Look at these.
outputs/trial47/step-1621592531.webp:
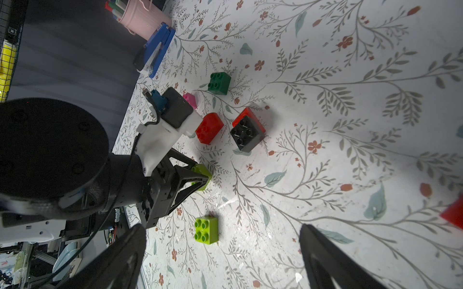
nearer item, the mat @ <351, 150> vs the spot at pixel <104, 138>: the spot at pixel <104, 138>
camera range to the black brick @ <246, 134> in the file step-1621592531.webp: 20 cm
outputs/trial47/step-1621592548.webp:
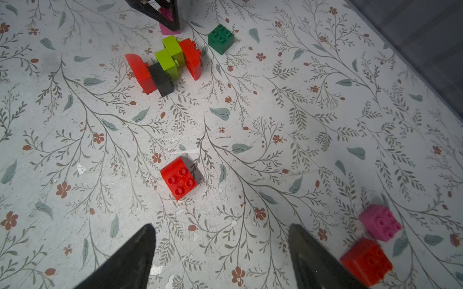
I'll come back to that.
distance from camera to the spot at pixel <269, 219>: 23 cm
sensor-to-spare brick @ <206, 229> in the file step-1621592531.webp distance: 24 cm
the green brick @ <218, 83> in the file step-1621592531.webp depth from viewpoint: 28 cm
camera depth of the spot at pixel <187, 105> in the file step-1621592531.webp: 19 cm
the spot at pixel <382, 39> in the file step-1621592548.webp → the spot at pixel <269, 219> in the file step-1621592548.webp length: 40 cm
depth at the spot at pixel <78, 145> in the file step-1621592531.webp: 11 cm
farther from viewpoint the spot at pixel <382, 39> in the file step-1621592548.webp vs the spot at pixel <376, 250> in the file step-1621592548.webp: the spot at pixel <382, 39> in the file step-1621592548.webp
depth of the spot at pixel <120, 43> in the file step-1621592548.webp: 27 cm
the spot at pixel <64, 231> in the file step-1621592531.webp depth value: 39 cm
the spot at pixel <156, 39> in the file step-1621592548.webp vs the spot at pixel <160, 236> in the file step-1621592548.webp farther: the spot at pixel <156, 39> in the file step-1621592548.webp
